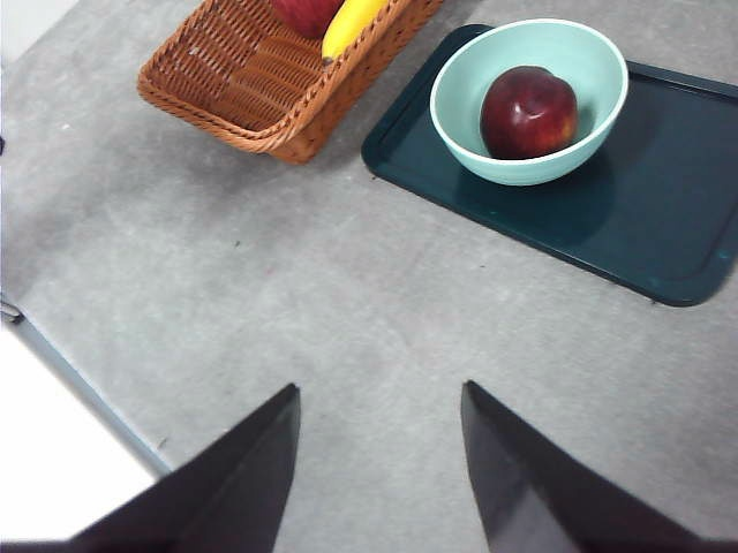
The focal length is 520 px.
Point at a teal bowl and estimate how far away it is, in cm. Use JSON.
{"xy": [528, 172], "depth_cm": 31.5}
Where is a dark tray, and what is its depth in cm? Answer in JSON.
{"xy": [647, 218], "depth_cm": 32.7}
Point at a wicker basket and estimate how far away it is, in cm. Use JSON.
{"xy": [260, 88], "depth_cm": 48.9}
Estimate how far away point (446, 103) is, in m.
0.36
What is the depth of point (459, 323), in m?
0.34
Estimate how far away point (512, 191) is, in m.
0.37
